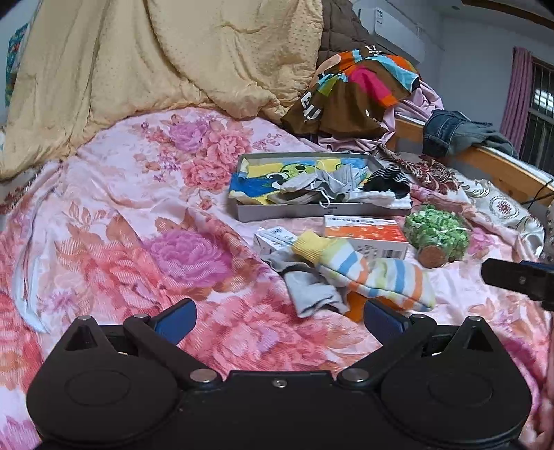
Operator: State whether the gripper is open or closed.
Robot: The gripper is open
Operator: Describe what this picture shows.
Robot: A black gripper faces a bed with a pink floral cover, where a gray tray of fabric items sits behind a striped cloth, a small box and a green object.
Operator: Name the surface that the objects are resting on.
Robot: A bed with a floral cover
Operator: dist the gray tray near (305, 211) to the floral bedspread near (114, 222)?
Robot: About 0.316 m
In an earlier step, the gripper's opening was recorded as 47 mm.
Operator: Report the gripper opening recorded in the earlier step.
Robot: The recorded gripper opening was 47 mm.
